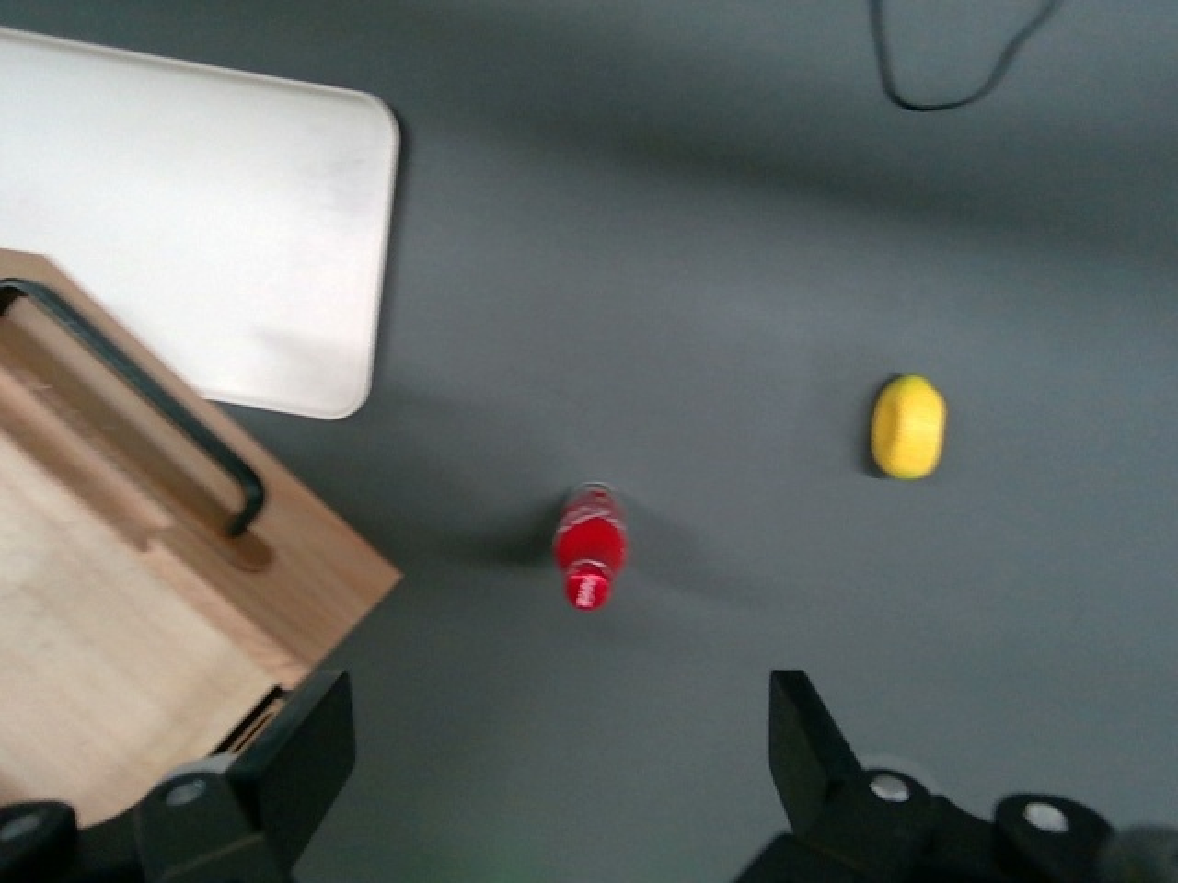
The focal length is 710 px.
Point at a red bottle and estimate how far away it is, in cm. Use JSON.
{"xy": [591, 532], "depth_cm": 50.7}
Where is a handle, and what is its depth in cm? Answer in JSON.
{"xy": [46, 298], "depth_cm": 33.9}
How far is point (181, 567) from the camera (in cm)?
31.7
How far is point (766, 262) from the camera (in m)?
0.595
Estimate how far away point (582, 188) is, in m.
0.587
